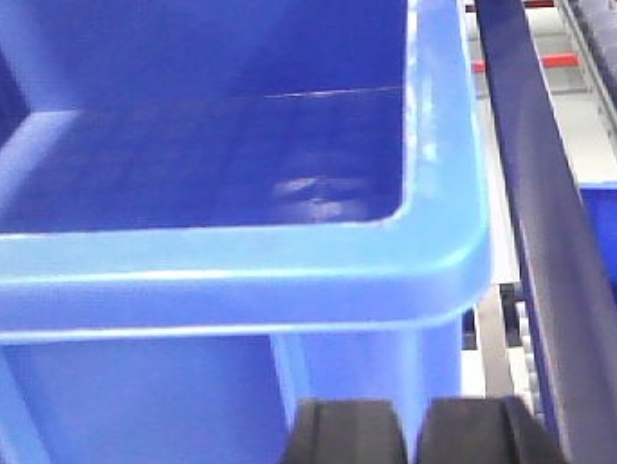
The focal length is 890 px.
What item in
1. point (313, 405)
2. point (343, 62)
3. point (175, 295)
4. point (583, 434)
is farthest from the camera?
point (343, 62)

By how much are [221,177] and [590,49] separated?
0.331 m

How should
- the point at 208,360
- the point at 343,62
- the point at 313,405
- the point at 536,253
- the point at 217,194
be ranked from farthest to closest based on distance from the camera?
the point at 343,62 > the point at 217,194 > the point at 536,253 > the point at 208,360 > the point at 313,405

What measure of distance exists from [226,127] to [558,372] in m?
0.327

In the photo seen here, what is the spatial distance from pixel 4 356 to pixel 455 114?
0.117m

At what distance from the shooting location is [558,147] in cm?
51.5

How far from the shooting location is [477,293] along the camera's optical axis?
0.175 metres

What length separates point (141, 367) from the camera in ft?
0.667

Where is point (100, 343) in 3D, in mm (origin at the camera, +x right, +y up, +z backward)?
(-44, -24, -200)

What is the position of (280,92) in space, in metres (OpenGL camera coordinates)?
(-0.020, 0.101, -0.650)

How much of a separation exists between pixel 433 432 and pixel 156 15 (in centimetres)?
57.4

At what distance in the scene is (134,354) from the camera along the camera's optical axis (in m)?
0.200

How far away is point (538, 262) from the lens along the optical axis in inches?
16.88

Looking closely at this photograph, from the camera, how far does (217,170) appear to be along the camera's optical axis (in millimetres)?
569

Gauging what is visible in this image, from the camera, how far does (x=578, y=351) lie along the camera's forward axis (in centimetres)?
37.4

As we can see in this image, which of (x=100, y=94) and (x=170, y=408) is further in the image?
(x=100, y=94)

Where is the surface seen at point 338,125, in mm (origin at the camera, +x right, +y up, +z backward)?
(20, 71, -596)

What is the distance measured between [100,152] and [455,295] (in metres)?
0.477

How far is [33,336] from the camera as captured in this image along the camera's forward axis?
0.189 m

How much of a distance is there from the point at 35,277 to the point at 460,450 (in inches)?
4.26

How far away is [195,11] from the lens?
628mm

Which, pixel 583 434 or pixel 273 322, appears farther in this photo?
pixel 583 434

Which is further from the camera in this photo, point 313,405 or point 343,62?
point 343,62
